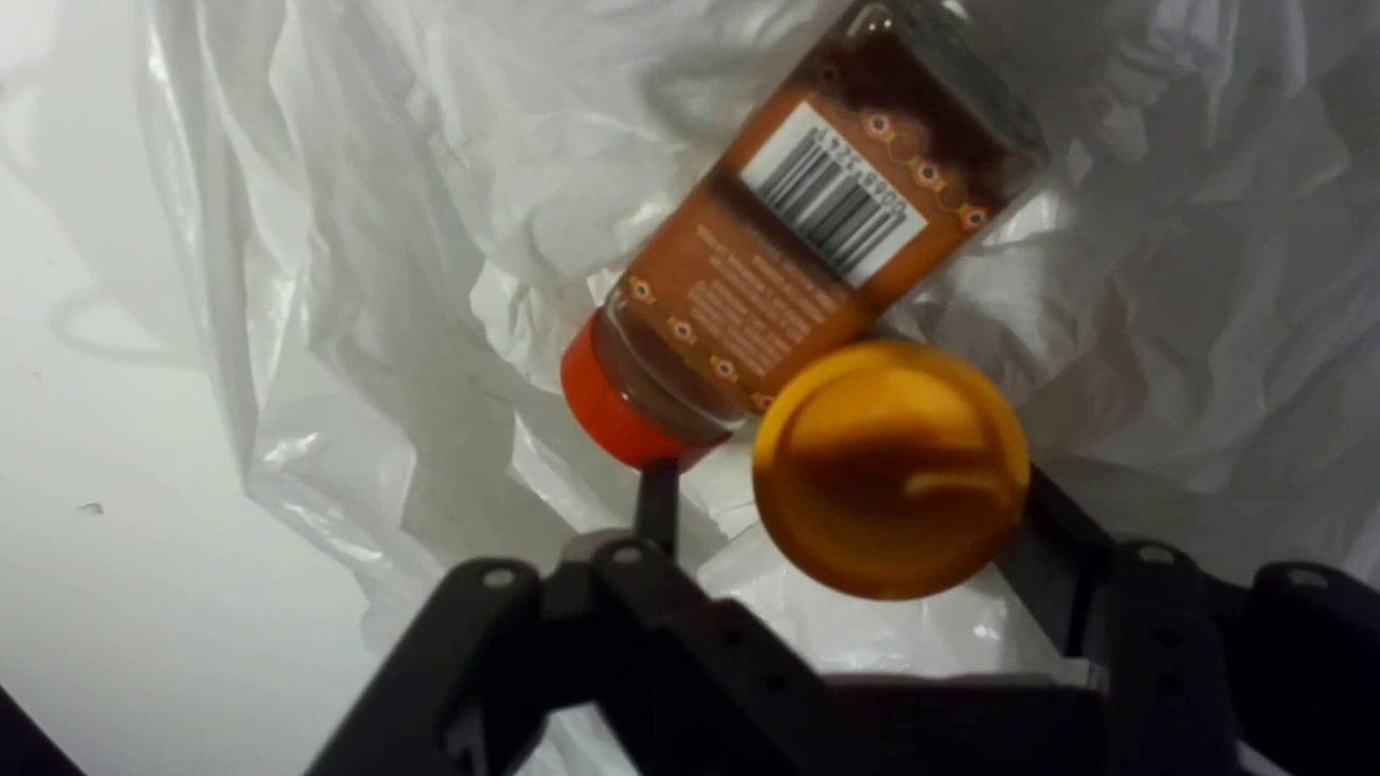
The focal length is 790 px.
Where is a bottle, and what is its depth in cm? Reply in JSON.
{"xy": [888, 149], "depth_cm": 12.6}
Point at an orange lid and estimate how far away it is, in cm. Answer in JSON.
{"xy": [888, 456], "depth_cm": 14.4}
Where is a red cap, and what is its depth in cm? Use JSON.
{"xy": [620, 429], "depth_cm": 15.9}
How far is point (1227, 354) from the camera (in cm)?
17.2
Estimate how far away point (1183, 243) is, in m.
0.166
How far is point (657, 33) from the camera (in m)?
0.170
